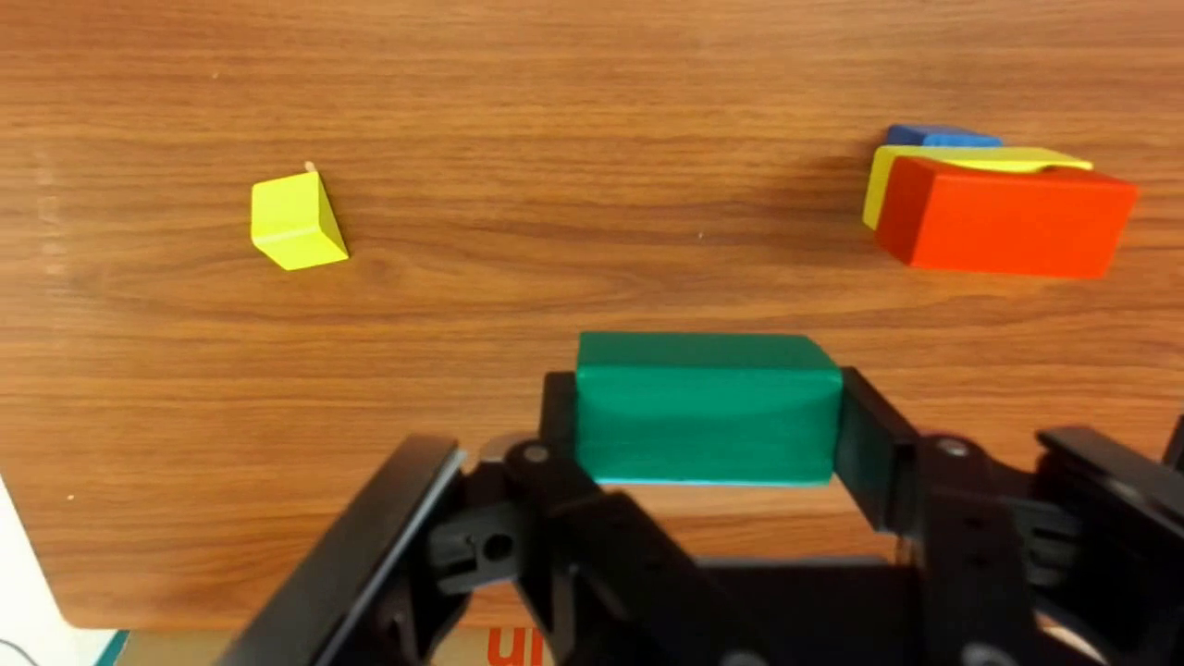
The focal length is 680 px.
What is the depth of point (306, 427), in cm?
33.7
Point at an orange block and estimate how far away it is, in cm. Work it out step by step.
Position in the image: (968, 218)
Opposite edges: (1002, 272), (1008, 173)
Size in the image = sqrt((1008 - 1002)^2 + (272 - 173)^2) = 99 px
Real size: about 3.0 cm
Depth = focal length * real size / size in the image = 680 * 3.0 / 99 = 20.6 cm
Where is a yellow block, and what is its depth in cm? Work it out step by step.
Position in the image: (293, 223)
Opposite edges: (285, 178), (304, 266)
Size in the image = sqrt((304 - 285)^2 + (266 - 178)^2) = 90 px
Real size: about 3.7 cm
Depth = focal length * real size / size in the image = 680 * 3.7 / 90 = 28.0 cm
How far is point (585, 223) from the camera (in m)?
0.292
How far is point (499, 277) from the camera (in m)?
0.302
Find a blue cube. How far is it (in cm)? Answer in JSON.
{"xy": [906, 135], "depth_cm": 26.4}
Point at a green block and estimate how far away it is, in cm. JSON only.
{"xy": [705, 408], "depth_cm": 15.2}
